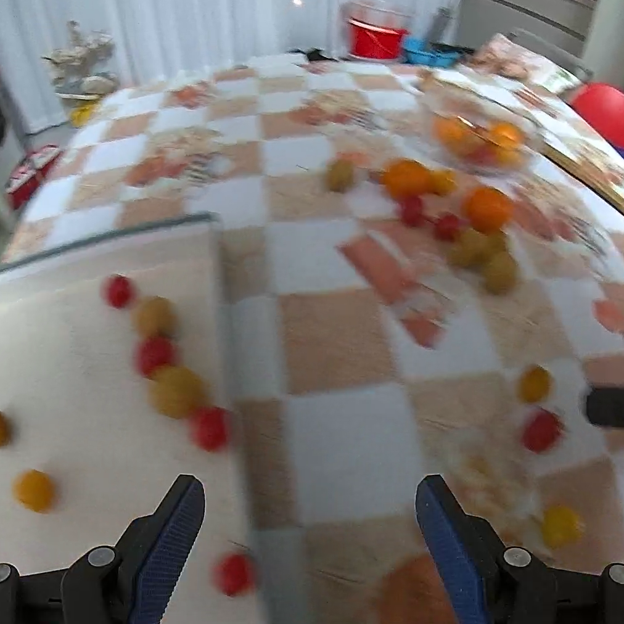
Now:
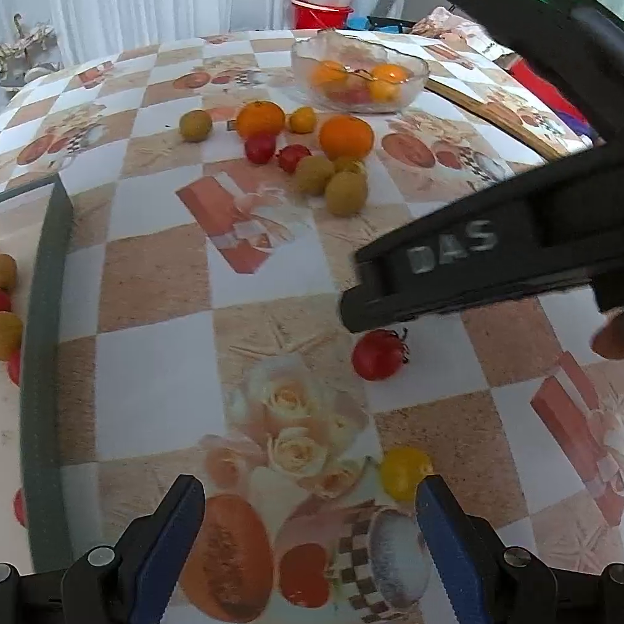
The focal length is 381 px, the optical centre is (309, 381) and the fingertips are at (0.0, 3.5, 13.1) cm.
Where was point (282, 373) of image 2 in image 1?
[469, 445]
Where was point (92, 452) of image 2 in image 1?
[290, 517]
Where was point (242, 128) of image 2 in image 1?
[393, 186]
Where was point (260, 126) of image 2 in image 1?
[411, 187]
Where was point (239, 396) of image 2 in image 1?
[437, 466]
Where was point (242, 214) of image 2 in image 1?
[409, 281]
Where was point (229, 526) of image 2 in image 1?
[428, 579]
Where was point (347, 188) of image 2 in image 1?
[504, 268]
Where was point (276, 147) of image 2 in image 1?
[425, 210]
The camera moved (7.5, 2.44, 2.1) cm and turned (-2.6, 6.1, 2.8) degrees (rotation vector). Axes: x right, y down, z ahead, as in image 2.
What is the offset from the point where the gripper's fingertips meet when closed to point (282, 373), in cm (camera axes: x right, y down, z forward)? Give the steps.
Same point in image 1: (469, 445)
Lens distortion: too large to triangulate
Depth by eye ≈ 17.0 cm
Right of the camera = (x − centre x) × depth / focal length = (282 − 309) × 17.0 / 381 = -1.2 cm
Down from the camera = (y − centre y) × depth / focal length = (373 − 381) × 17.0 / 381 = -0.4 cm
Offset = (right, down, depth) − fingertips = (-1.2, -0.4, 17.0) − (0.0, 3.5, 13.1) = (-1.2, -3.9, 3.9) cm
Would the fingertips close on that exact spot? no
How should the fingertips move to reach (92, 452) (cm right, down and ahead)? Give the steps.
Same point in image 1: (290, 517)
Lens distortion: too large to triangulate
Depth by eye ≈ 15.0 cm
Right of the camera ≈ -9.8 cm
Down from the camera ≈ 3.2 cm
Offset = (right, down, depth) − fingertips = (-9.8, 3.2, 15.0) − (0.0, 3.5, 13.1) = (-9.8, -0.3, 1.9) cm
Would the fingertips close on that exact spot? no
